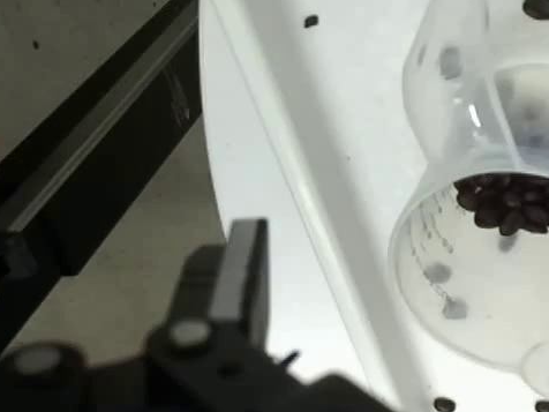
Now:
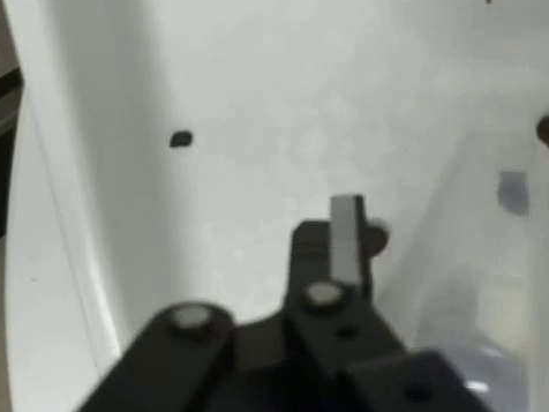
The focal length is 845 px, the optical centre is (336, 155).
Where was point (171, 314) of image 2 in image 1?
on the gripper
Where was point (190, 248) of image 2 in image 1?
[330, 96]
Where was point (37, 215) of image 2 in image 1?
[222, 98]
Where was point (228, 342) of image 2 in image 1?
on the gripper
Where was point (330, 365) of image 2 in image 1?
on the gripper
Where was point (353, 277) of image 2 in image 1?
on the gripper
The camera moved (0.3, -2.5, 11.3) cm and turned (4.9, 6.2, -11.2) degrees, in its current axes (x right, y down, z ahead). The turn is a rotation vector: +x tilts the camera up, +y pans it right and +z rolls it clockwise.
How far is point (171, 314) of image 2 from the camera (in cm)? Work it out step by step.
In image 1: it moves with the camera, so can't triangulate
Depth ≈ 11.6 cm
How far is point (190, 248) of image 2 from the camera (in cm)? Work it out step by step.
In image 1: (330, 96)
Lens distortion: small
Corrected for the turn = (330, 96) rotated by (-4.9, -6.2, 11.2) degrees = (243, 159)
Shift in y = 159 − 248 = -89 px
Pixels from centre = 159 − 155 = 4 px
Depth = (focal length × move down − pixels from centre × move ahead) ÷ shift = (845 × (-2.5) − 4 × 11.3) ÷ (-89) = (-2112.5 − 45.2) ÷ (-89) = -2157.7 ÷ (-89) = 24.2 cm
